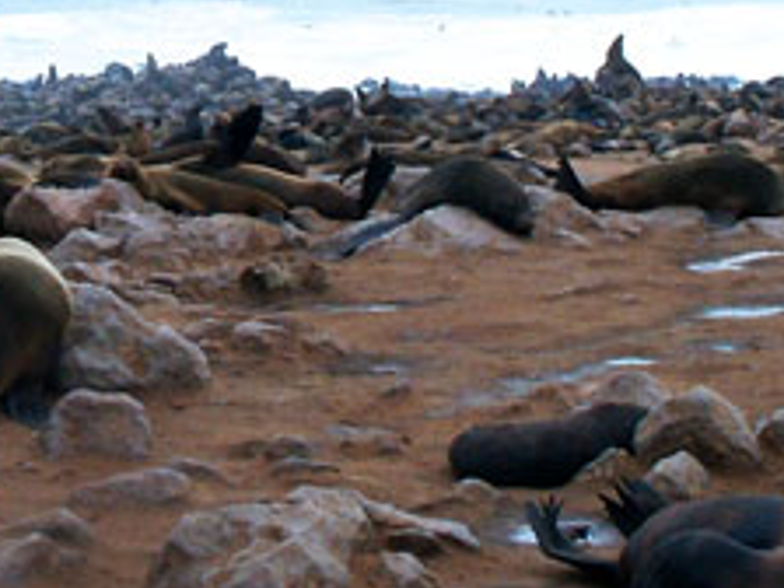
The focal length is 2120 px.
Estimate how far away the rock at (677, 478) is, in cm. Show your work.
Endpoints: (660, 458), (698, 496)
Physical size ≈ 15.2 cm
Size in pixels = √((698 − 660)² + (496 − 458)²) = 54 px
Distance from the camera = focal length × physical size / size in pixels = 2120 × 15.2 / 54 = 596.7 cm
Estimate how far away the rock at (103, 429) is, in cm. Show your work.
Endpoints: (42, 425), (152, 432)
Physical size ≈ 36.0 cm
Size in pixels = √((152 − 42)² + (432 − 425)²) = 110 px
Distance from the camera = focal length × physical size / size in pixels = 2120 × 36.0 / 110 = 693.8 cm
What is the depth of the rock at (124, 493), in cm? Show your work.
Endpoints: (71, 495), (194, 484)
Physical size ≈ 36.3 cm
Size in pixels = √((194 − 71)² + (495 − 484)²) = 123 px
Distance from the camera = focal length × physical size / size in pixels = 2120 × 36.3 / 123 = 625.7 cm
